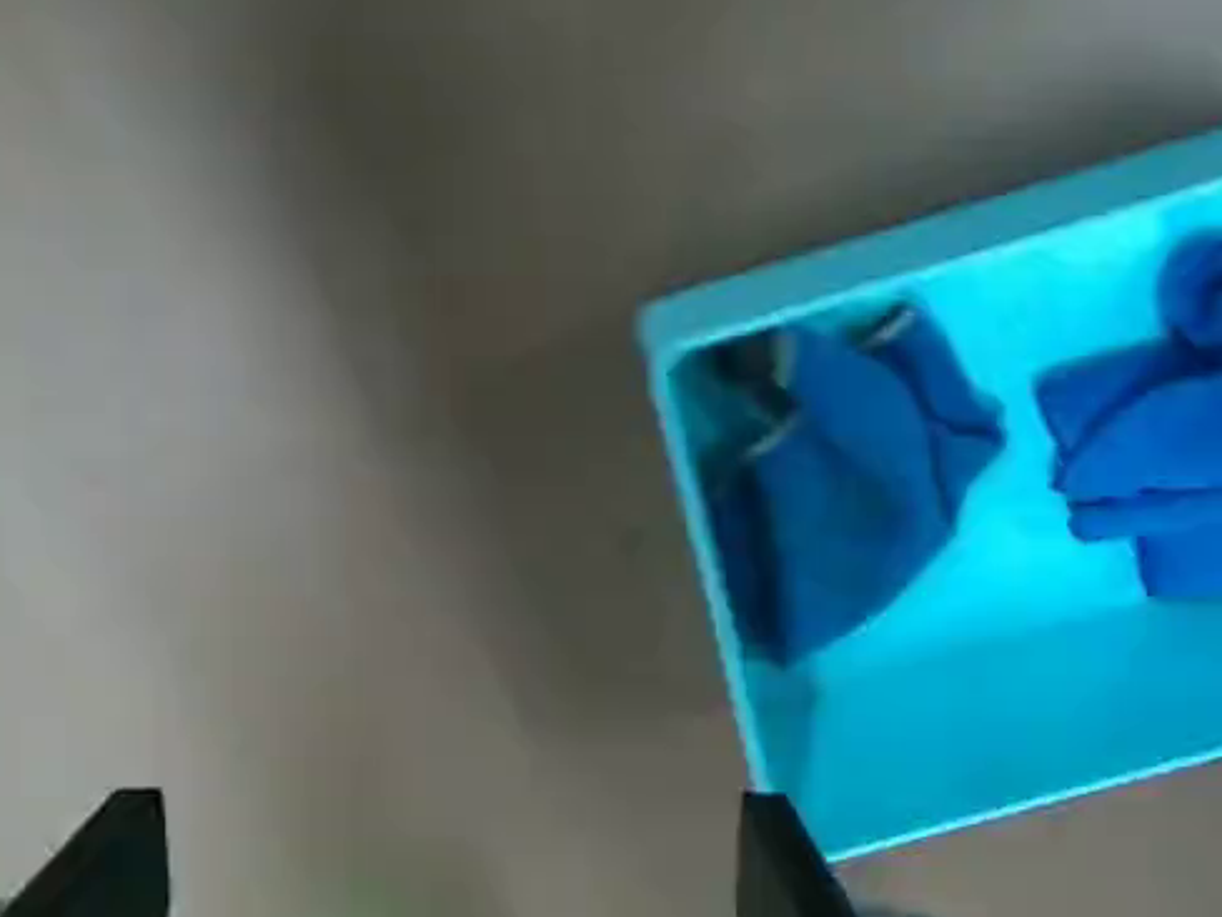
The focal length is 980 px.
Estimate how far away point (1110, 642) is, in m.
0.46
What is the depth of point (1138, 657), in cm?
44.6
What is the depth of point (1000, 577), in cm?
46.5
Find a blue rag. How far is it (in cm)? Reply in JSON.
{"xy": [1183, 432], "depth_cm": 41.8}
